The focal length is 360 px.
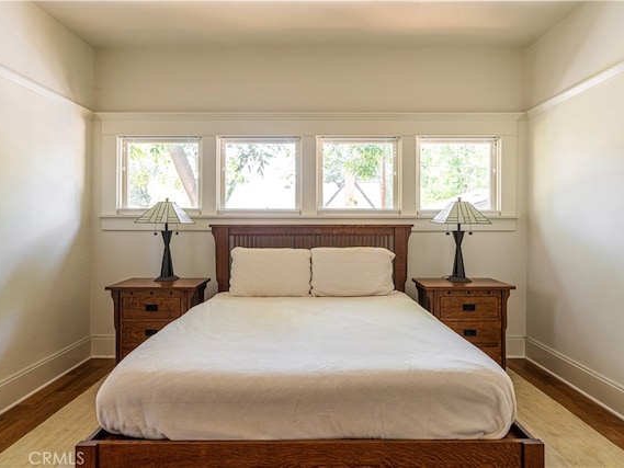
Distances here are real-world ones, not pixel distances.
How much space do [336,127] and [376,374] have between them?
249cm

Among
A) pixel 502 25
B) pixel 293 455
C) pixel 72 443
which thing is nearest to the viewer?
pixel 293 455

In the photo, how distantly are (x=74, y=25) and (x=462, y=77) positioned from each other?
3.44 metres

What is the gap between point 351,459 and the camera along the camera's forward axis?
132 cm

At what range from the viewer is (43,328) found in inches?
110

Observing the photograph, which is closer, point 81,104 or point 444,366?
point 444,366

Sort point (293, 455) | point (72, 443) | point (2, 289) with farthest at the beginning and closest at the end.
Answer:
point (2, 289) > point (72, 443) > point (293, 455)

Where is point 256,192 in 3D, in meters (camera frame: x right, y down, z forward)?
(-0.54, -0.40, 3.44)

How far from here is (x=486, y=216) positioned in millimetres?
3391

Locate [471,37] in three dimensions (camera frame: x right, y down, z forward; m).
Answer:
(1.40, -1.73, 3.17)

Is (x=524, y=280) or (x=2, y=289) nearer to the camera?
(x=2, y=289)

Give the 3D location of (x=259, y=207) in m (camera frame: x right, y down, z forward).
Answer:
(-0.51, -0.25, 3.43)

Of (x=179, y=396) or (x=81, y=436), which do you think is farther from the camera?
(x=81, y=436)

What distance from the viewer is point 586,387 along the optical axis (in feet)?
8.69

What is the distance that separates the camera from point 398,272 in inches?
129

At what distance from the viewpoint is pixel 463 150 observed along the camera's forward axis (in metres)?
3.47

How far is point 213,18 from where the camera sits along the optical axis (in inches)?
113

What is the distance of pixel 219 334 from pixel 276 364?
523 mm

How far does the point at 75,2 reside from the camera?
268cm

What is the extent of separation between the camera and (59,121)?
2946mm

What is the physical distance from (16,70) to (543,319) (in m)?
4.60

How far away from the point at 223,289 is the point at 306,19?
94.0 inches

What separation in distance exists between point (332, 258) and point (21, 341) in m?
2.38
